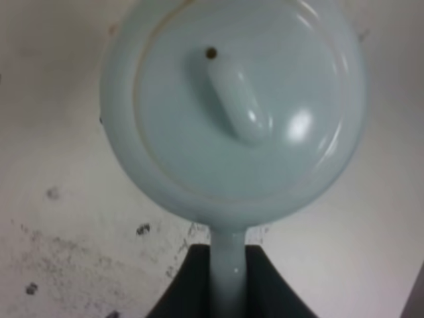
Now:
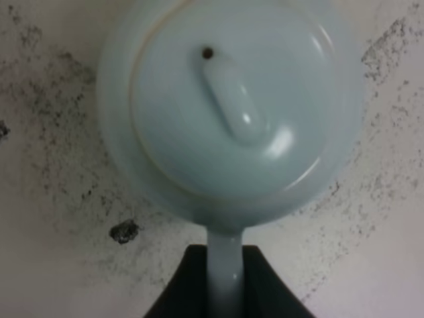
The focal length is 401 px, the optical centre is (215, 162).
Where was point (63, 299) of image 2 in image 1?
out of view
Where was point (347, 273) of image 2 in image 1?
hidden
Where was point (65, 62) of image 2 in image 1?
[58, 244]
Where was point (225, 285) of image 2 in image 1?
moved
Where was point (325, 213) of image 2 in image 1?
hidden
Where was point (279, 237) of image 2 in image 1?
hidden
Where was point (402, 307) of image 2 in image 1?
hidden
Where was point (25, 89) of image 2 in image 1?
[41, 264]
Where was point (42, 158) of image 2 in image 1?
[60, 296]
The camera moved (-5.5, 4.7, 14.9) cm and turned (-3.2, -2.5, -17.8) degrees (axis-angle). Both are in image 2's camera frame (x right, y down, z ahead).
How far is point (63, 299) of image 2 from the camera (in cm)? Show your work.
In image 1: out of view, so can't triangulate
Estimated depth ≈ 17.0 cm
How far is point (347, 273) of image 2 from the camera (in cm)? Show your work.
In image 1: hidden, so can't triangulate
Estimated depth ≈ 18.1 cm
